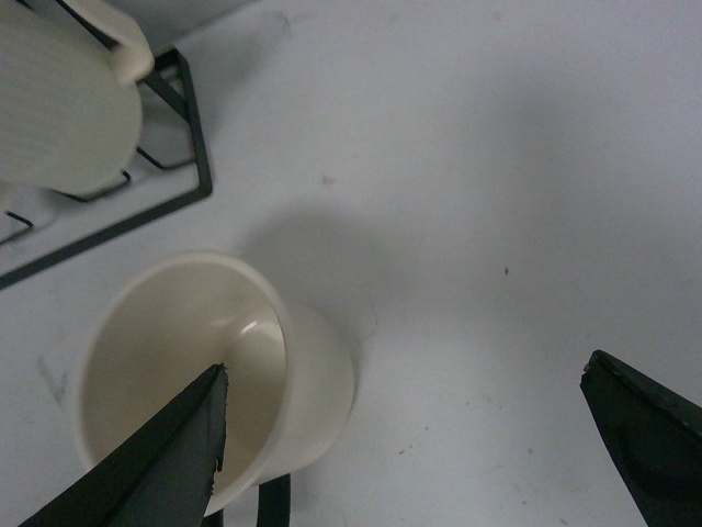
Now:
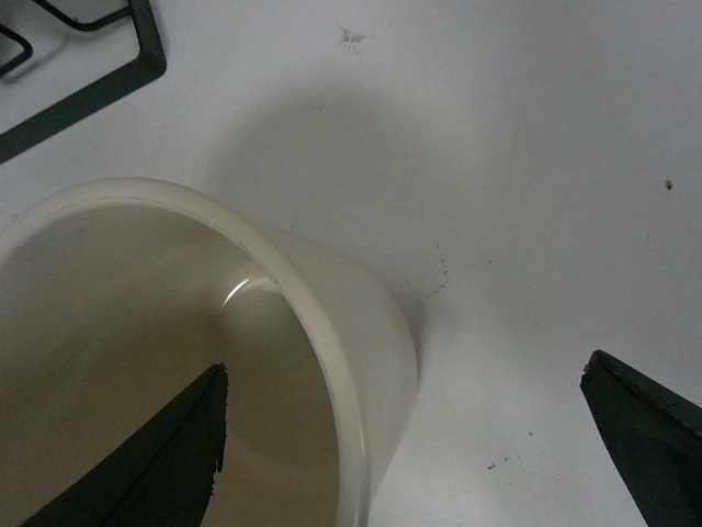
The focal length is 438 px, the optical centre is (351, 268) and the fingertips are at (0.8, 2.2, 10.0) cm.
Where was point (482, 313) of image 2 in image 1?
[397, 348]
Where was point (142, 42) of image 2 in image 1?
[200, 178]
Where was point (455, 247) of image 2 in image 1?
[383, 307]
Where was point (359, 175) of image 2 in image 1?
[327, 262]
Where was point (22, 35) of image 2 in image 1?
[124, 170]
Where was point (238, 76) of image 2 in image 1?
[257, 200]
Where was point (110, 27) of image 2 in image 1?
[181, 168]
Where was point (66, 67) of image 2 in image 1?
[148, 190]
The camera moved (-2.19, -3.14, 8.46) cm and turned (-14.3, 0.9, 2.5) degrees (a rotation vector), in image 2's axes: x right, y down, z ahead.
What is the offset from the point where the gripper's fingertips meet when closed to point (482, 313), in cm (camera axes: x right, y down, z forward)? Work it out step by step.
In image 1: (397, 348)
Lens distortion: small
Corrected for the turn = (397, 348) rotated by (14.3, -0.9, -2.5) degrees = (390, 236)
Disparity in x = 390 − 482 = -92 px
Pixels from centre = 390 − 351 = 39 px
Depth = (focal length × move right − pixels from centre × move ahead) / disparity = (438 × (-2.19) − 39 × 8.46) / (-92) = (-959.22 − 329.94) / (-92) = -1289.16 / (-92) = 14.0 cm
Right of the camera = (x − centre x) × depth / focal length = (482 − 351) × 14.0 / 438 = 4.2 cm
Down from the camera = (y − centre y) × depth / focal length = (313 − 268) × 14.0 / 438 = 1.4 cm
From the fingertips = (right, down, depth) − fingertips = (4.2, 1.4, 14.0) − (0.8, 2.2, 10.0) = (3.4, -0.8, 4.0) cm
Would closing now pinch that exact spot? no
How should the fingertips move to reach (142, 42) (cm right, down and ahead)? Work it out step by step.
In image 1: (200, 178)
Lens distortion: small
Corrected for the turn = (200, 178) rotated by (14.3, -0.9, -2.5) degrees = (172, 62)
Disparity in x = 172 − 142 = 30 px
Pixels from centre = 172 − 351 = -179 px
Depth = (focal length × move right − pixels from centre × move ahead) / disparity = (438 × (-2.19) − (-179) × 8.46) / 30 = (-959.22 − (-1514.34)) / 30 = 555.12 / 30 = 18.5 cm
Right of the camera ≈ -8.9 cm
Down from the camera ≈ -9.7 cm
From the fingertips = (right, down, depth) − fingertips = (-8.9, -9.7, 18.5) − (0.8, 2.2, 10.0) = (-9.7, -11.9, 8.5) cm
Would closing now pinch that exact spot? no
